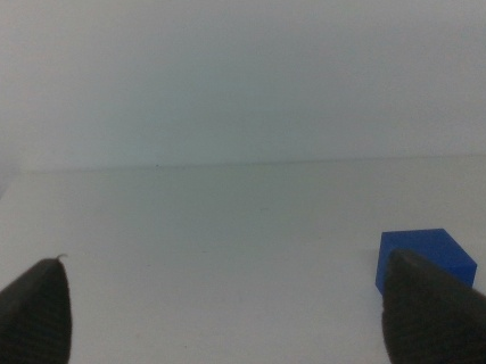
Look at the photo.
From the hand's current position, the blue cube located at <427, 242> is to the right.
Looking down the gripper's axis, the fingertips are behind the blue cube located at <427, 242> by 0.240 metres.
